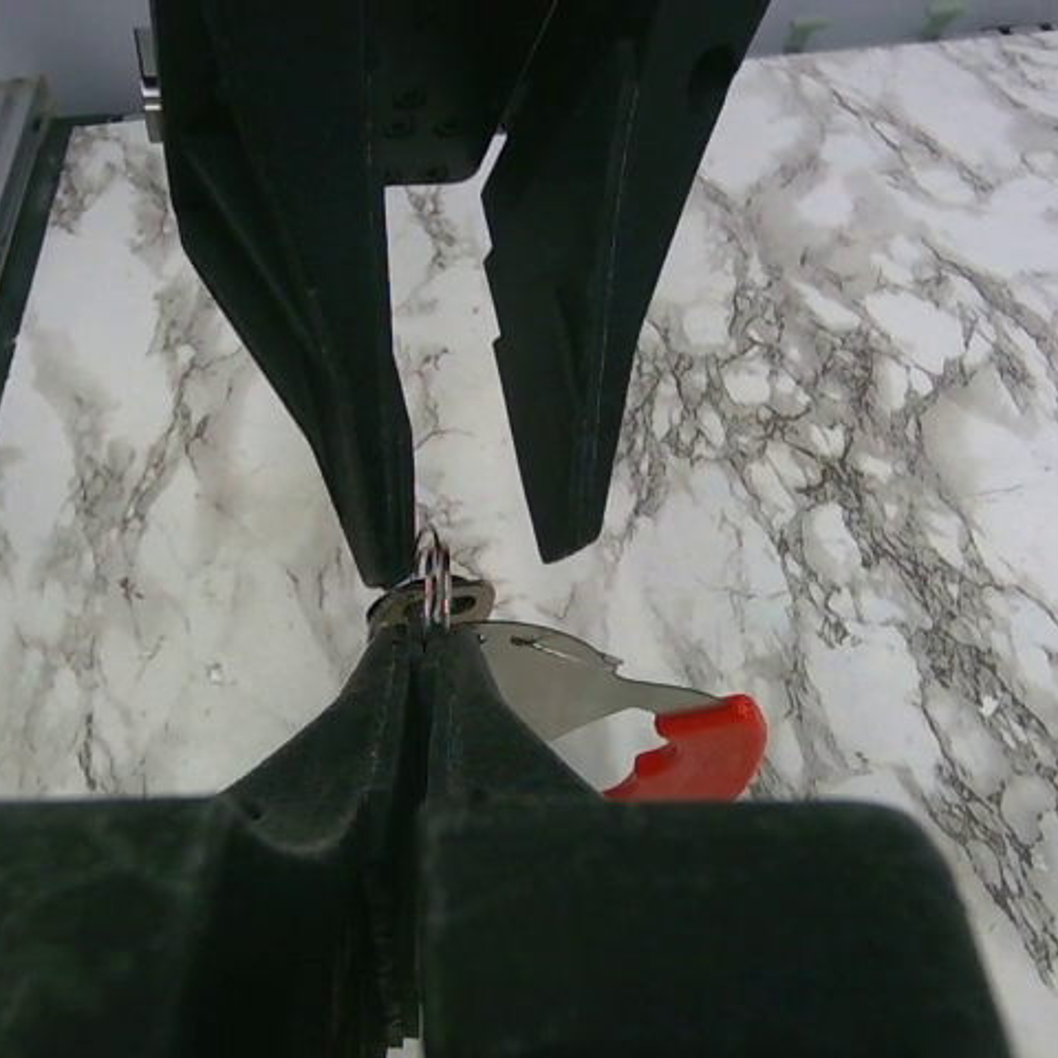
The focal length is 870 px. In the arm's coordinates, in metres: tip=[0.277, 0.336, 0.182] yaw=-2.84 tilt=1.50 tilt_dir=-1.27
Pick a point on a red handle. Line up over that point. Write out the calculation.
Red handle: at (710, 759)
Spot straight below the gripper: (457, 892)
Offset right in the image ≈ 0.058 m
Offset up in the image ≈ -0.001 m
Image right, in the arm's axes = (cos(yaw), sin(yaw)) = (cos(-2.84), sin(-2.84)) = (-0.955, -0.297)
Image up, in the arm's axes = (-sin(yaw), cos(yaw)) = (0.297, -0.955)
Move = offset right · image right + offset up · image up = 0.058 · (-0.955, -0.297) + (-0.001) · (0.297, -0.955) = (-0.056, -0.016) m
Target = tip + move = (0.277, 0.336) + (-0.056, -0.016) = (0.221, 0.320) m
Distance to move = √((-0.056)² + (-0.016)²) = 0.058 m
Already lined up (within 0.02 m)? 0.058 ≥ 0.02, so no
